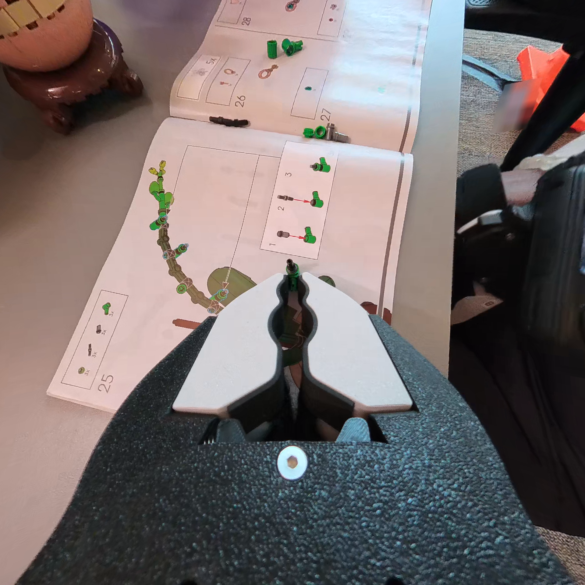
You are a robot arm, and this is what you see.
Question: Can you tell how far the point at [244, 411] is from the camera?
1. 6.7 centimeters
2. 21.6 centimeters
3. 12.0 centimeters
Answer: 1

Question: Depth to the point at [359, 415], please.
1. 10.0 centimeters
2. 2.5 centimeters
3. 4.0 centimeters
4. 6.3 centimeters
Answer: 4

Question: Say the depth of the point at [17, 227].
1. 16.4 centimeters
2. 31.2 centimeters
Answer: 1

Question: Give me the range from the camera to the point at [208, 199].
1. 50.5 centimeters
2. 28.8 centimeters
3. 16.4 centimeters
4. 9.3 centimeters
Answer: 3

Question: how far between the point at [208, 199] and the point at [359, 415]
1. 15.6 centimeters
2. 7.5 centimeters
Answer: 1

